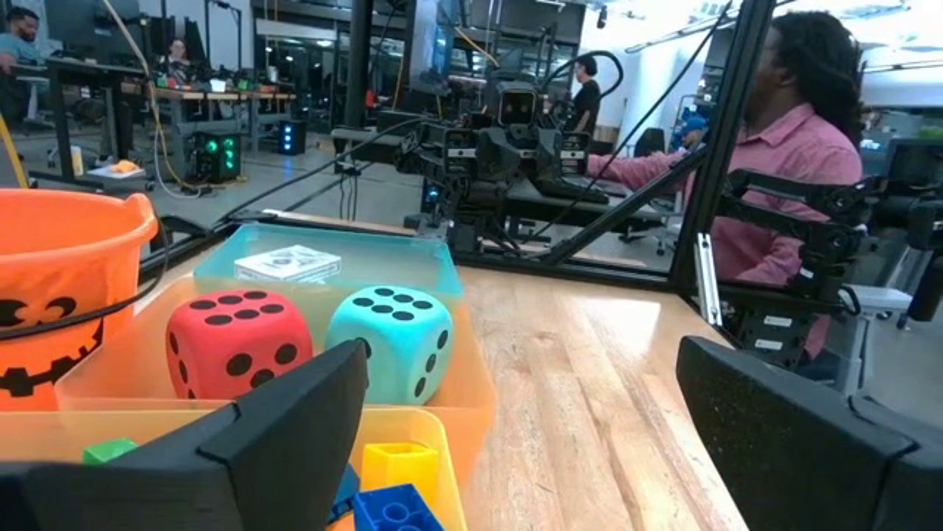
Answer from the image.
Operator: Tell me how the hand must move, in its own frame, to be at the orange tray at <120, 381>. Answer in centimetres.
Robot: Left by 25.7 centimetres, down by 12.8 centimetres, forward by 18.4 centimetres.
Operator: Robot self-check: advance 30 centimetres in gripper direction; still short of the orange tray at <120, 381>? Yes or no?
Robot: No.
